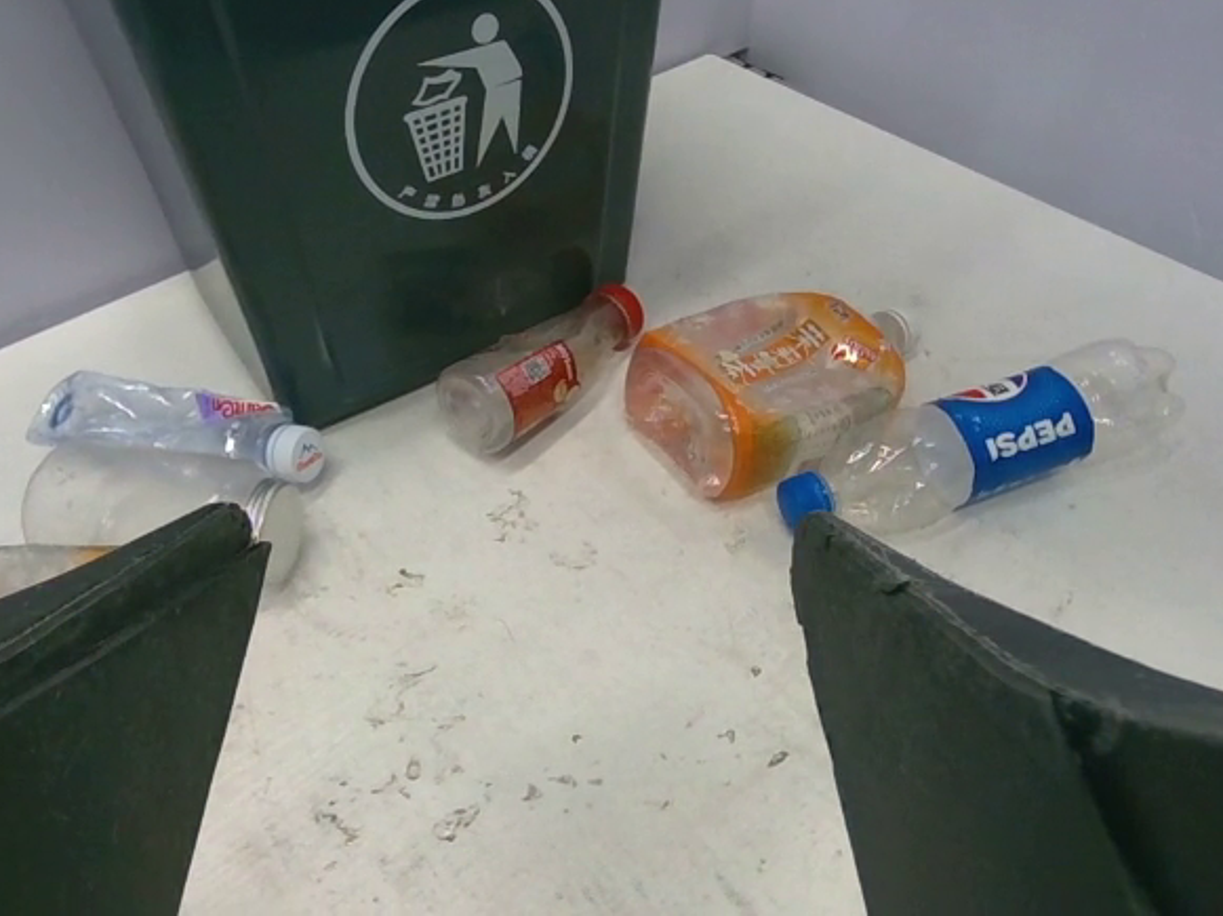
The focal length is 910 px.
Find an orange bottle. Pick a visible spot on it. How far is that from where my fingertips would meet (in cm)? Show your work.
Where the fingertips would meet: at (519, 525), depth ≈ 14.9 cm
Orange bottle: at (758, 386), depth ≈ 50.9 cm
Ahead = object depth − fingertip depth = 50.9 − 14.9 = 36.0 cm
Right of the fingertips ≈ 12.1 cm
Down from the fingertips ≈ -3.7 cm
Distance = √(ahead² + right² + down²) = √(36.0² + 12.1² + (-3.7)²) = 38.2 cm
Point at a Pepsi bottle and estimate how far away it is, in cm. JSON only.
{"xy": [979, 443], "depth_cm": 47.5}
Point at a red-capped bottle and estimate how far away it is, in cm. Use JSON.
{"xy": [533, 375], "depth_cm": 52.1}
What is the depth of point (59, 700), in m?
0.090
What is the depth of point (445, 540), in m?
0.508
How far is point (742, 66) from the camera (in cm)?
89.8
